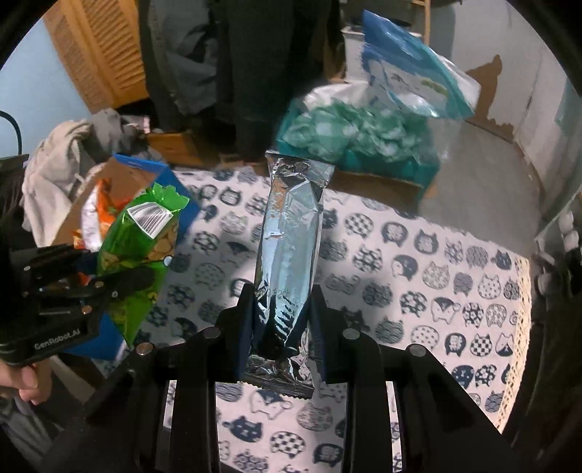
<question>Checking: how far is the point near 411,72 from my camera right now? Roughly is fine. Don't use digits.</question>
<answer>twenty-four centimetres</answer>
<question>How far away does the long silver foil packet near 289,233 sit from the point where this was shot? Roughly is fine. Don't use digits.</question>
<answer>twelve centimetres</answer>
<question>Which of the spot at 278,134 or the spot at 382,330 is the shorter distance from the camera?</question>
<answer>the spot at 382,330</answer>
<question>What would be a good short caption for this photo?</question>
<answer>Gripper over a cat-print cloth</answer>
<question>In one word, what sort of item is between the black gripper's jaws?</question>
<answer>Packet</answer>
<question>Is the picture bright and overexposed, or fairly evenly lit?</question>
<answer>Fairly evenly lit</answer>
<question>Is the spot at 176,102 more remote from the camera than the spot at 411,301?</question>
<answer>yes</answer>
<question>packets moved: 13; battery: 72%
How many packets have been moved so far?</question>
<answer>13 packets</answer>
